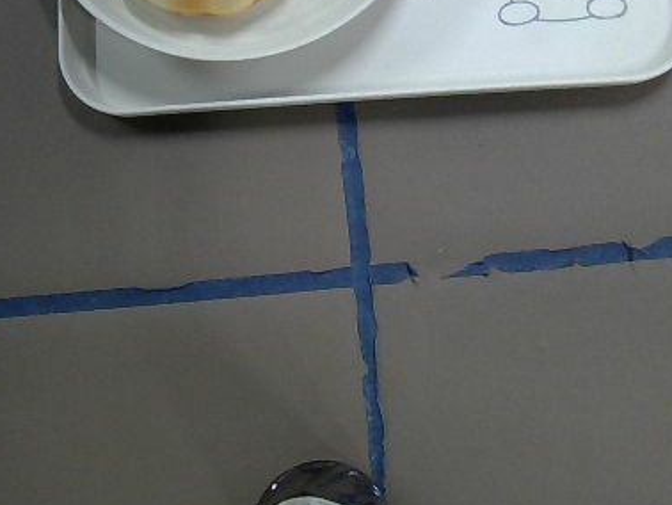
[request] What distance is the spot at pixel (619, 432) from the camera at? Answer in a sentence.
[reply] The distance from the camera to the spot at pixel (619, 432) is 39.3 centimeters.
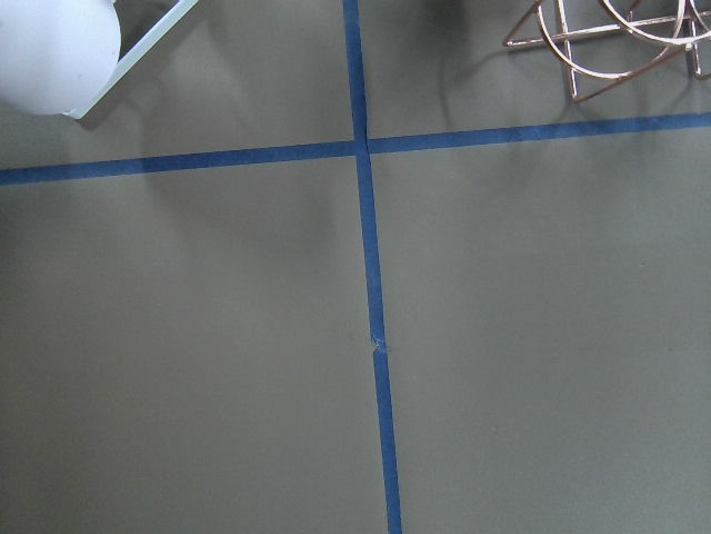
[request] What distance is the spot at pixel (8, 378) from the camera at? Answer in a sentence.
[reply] The distance from the camera to the spot at pixel (8, 378) is 34.9 centimeters.
